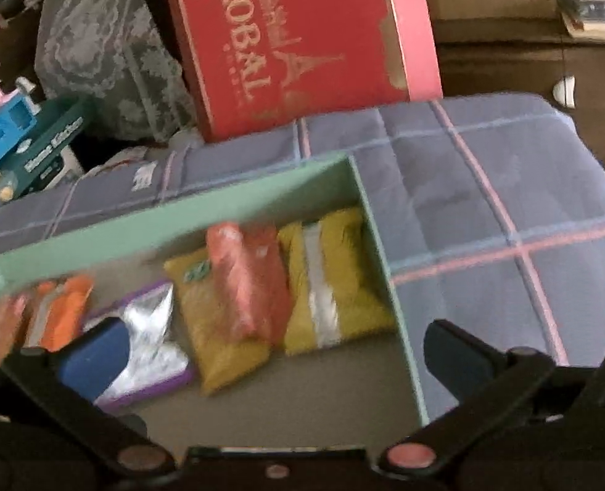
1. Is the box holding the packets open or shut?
open
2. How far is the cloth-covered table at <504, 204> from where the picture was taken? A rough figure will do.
35 cm
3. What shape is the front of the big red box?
rectangular
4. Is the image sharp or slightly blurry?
slightly blurry
